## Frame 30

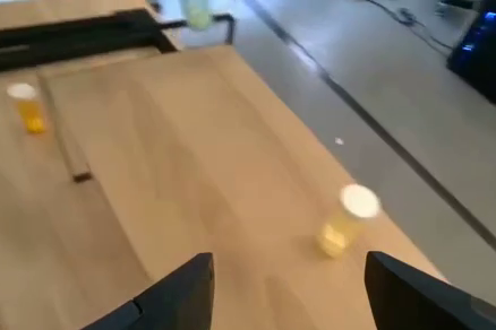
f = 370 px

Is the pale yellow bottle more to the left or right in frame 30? right
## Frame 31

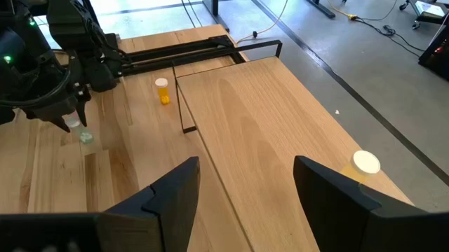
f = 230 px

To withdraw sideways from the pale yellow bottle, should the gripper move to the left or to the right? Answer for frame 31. left
